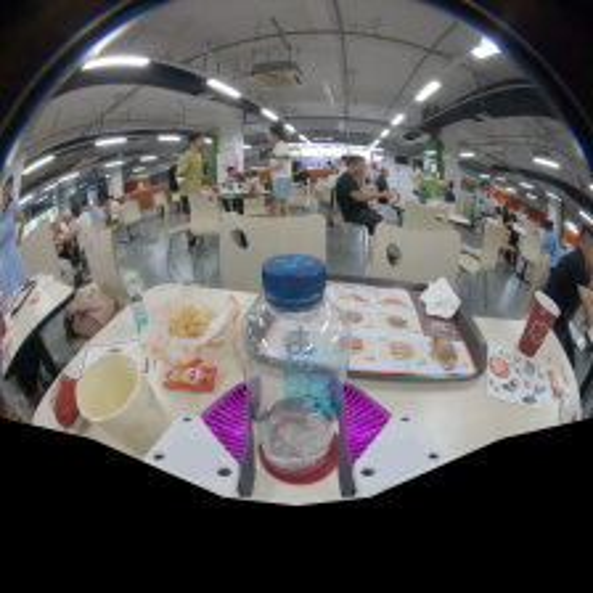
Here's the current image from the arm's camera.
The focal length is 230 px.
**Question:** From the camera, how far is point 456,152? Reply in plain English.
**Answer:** 4.362 m.

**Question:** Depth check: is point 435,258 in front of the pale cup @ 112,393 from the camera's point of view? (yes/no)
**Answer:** no

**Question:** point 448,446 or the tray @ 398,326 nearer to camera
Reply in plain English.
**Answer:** It looks like point 448,446 is nearer.

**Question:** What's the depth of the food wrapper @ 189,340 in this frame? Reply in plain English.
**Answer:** About 0.310 m from the camera.

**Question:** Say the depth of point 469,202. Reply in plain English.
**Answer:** 4.776 m, roughly.

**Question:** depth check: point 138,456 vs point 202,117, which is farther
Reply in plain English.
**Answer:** Point 202,117 is further.

